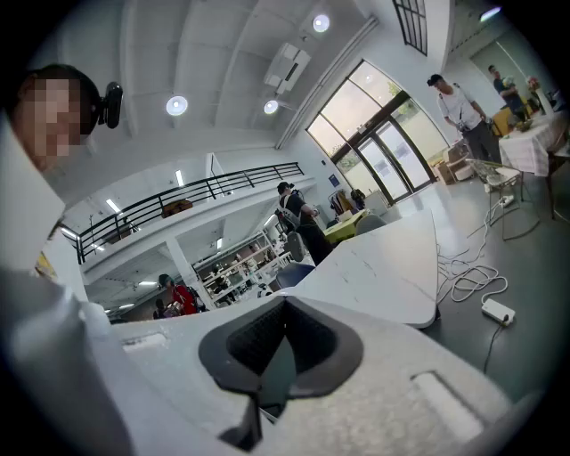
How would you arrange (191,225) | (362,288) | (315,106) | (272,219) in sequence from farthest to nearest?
(272,219) > (315,106) > (191,225) > (362,288)

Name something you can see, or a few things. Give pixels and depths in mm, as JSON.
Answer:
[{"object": "table", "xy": [383, 267], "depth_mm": 405}]

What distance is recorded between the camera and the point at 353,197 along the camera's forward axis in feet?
12.843

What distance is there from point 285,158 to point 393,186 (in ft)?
13.495

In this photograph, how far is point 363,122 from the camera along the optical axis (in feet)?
10.251

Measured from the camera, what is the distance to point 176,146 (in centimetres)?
333.0

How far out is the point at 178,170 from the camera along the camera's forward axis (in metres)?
4.000

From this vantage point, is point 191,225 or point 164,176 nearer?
point 191,225

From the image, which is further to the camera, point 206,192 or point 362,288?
point 206,192

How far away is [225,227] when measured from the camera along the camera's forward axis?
405.1 centimetres

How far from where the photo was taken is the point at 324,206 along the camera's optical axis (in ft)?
16.913

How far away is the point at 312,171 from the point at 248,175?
250.3 cm

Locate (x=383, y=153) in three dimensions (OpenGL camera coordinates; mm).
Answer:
(2921, 2251, -3201)

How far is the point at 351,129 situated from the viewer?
3.490m

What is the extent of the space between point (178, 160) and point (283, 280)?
531.4 cm

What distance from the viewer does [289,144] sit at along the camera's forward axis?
5198 millimetres

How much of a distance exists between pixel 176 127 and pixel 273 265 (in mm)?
5477

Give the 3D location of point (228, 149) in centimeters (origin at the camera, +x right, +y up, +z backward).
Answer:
(-198.7, 278.3, -410.3)
